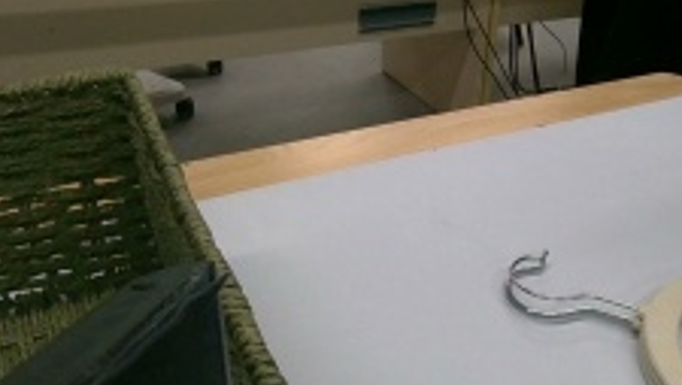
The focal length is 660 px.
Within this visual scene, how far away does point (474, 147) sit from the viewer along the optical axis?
539 millimetres

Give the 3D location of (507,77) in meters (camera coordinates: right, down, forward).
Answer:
(0.501, -0.346, 1.948)

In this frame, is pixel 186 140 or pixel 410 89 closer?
pixel 186 140

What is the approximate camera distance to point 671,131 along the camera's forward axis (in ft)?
1.835

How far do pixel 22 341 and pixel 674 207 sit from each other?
1.363 ft

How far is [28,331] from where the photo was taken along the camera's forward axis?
35.2 centimetres

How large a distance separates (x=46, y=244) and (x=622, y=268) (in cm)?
32.7

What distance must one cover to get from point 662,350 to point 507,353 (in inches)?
3.22

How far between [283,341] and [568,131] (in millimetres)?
339

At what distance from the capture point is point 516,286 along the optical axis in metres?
0.382

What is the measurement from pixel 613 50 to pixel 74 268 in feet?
4.616

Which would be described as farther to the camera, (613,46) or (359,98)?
(359,98)

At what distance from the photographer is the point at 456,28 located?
1745 millimetres

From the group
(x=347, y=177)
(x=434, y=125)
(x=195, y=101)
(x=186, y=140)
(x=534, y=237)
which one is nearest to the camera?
(x=534, y=237)

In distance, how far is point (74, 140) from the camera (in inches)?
13.62

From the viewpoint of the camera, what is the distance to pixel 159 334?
0.253 feet

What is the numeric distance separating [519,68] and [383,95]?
44.5cm

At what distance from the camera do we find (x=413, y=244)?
1.386ft

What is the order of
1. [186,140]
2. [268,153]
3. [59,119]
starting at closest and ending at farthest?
[59,119] < [268,153] < [186,140]

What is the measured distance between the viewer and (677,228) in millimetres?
428

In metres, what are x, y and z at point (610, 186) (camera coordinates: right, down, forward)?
(0.207, -0.006, 0.481)

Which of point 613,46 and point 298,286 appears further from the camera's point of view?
point 613,46

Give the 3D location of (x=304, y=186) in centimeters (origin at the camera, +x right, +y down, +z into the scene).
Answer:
(-2.4, -0.4, 48.7)
